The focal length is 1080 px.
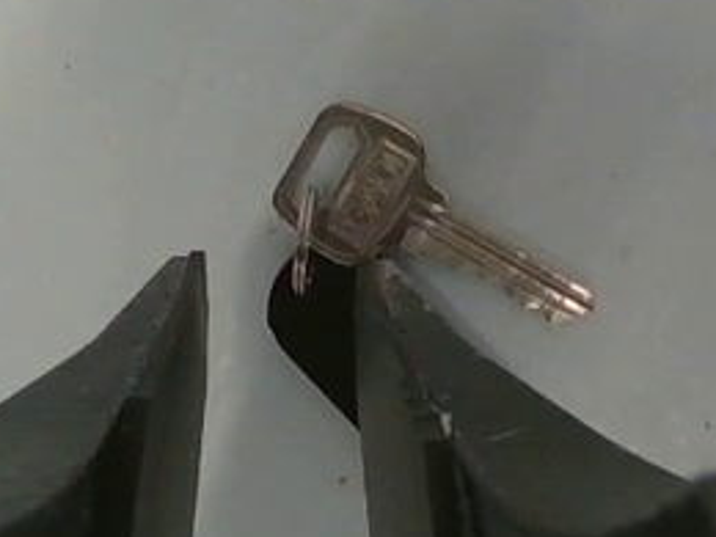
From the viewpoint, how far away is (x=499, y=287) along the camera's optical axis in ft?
0.587

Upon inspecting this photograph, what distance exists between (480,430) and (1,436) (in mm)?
39

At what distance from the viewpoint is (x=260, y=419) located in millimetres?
182

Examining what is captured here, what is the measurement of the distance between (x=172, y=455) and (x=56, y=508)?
0.133ft

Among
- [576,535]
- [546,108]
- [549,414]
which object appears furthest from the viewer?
[546,108]

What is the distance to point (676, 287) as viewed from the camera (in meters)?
0.177

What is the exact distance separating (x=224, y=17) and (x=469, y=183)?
0.165ft

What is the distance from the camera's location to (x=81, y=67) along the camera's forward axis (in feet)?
0.601

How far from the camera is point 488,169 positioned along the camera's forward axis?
7.03 inches

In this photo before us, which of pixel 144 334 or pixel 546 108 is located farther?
pixel 546 108

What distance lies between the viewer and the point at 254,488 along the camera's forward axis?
183 millimetres

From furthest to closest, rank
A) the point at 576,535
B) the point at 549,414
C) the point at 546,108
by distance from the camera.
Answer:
the point at 546,108 → the point at 549,414 → the point at 576,535

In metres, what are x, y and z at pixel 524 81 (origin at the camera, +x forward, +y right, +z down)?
(0.178, 0.027, -0.031)

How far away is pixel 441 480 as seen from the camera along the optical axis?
0.262 ft

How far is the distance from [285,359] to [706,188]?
0.242 ft

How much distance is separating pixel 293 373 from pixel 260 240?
0.023 m

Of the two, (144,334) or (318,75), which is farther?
(318,75)

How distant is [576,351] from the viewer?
0.178 metres

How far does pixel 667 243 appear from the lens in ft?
0.581

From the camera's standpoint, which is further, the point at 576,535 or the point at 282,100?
the point at 282,100

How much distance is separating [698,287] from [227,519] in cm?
8.6

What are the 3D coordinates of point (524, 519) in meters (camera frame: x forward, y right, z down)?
(0.064, 0.009, 0.014)

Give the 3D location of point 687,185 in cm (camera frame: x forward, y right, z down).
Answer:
(17.7, 5.3, -1.4)
